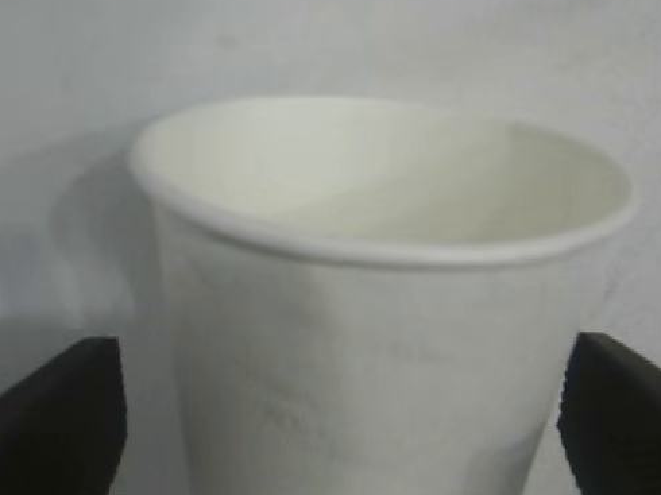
[request] is pixel (27, 171) nearer to camera compared to the cup near (383, 320)
[reply] Nope
[request] what depth is pixel (356, 331) at
[reply] About 3 in
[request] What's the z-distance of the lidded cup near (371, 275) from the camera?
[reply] No lidded cup in this image
